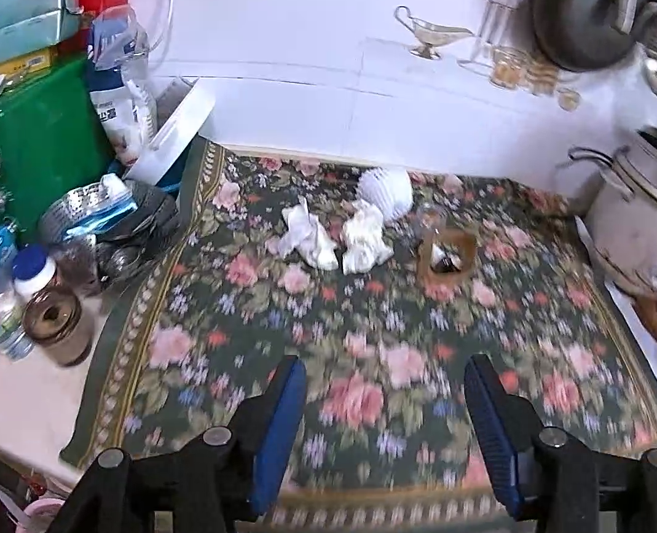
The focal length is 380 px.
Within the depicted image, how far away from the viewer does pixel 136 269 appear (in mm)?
399

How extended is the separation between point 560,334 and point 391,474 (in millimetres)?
316

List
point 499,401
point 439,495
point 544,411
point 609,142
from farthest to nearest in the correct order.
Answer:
point 609,142, point 544,411, point 439,495, point 499,401

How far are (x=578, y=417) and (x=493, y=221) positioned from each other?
386 mm

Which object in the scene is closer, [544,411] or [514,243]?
[544,411]

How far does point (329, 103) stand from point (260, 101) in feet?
0.37

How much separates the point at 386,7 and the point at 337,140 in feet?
0.79

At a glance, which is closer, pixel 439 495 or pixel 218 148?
pixel 439 495

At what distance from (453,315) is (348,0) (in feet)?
1.56

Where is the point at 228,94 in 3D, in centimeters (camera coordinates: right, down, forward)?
(-17.3, -28.1, 56.5)

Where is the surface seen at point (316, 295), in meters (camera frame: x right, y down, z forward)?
(-0.015, 0.035, 0.457)

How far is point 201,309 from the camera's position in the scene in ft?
1.38

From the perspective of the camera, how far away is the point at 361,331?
1.387ft

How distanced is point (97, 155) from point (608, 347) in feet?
2.64

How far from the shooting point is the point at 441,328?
0.44 m

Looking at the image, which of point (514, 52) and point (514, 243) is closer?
point (514, 52)

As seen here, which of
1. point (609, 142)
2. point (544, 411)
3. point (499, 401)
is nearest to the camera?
point (499, 401)

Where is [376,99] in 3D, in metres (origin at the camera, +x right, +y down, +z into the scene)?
(0.071, -0.271, 0.566)

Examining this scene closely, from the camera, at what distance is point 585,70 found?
1.484 feet

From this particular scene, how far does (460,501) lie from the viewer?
284mm

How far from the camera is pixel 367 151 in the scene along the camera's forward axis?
2.072 ft

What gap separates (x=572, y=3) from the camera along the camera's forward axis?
348 millimetres

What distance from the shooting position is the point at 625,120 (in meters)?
0.52
